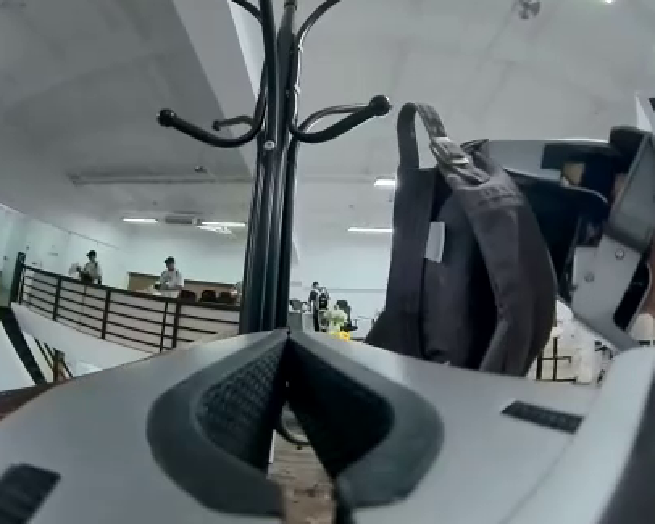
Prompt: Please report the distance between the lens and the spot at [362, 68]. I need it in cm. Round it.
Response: 213

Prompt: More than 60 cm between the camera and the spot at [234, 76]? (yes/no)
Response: Yes.

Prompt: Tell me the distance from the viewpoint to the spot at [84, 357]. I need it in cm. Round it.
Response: 277

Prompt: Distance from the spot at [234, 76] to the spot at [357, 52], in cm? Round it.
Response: 181

